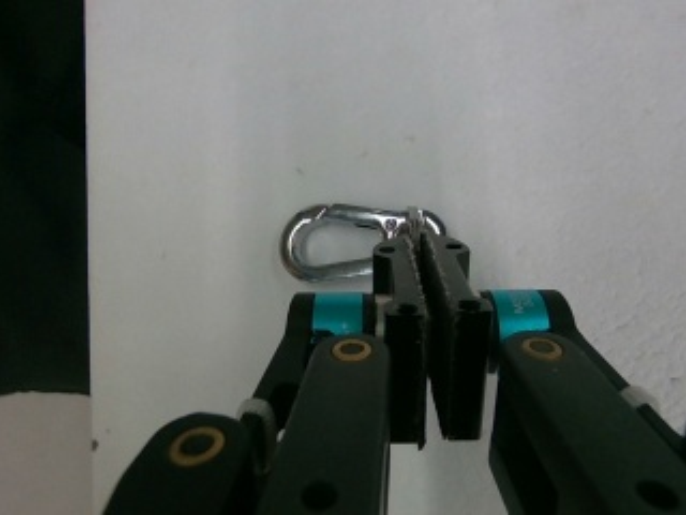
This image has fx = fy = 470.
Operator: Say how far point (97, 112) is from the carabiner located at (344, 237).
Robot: I'd say 10.2cm.
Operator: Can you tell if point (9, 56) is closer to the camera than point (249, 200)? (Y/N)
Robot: N
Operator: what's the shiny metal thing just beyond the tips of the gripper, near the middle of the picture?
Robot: a silver carabiner
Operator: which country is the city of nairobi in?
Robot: nairobi is in kenya.
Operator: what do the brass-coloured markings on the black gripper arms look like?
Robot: small rings
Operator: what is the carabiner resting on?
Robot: it's lying on a whitish surface.
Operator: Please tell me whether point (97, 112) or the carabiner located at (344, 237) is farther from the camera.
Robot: That's point (97, 112).
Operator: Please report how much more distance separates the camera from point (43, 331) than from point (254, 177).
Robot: It's 15.7cm deeper.
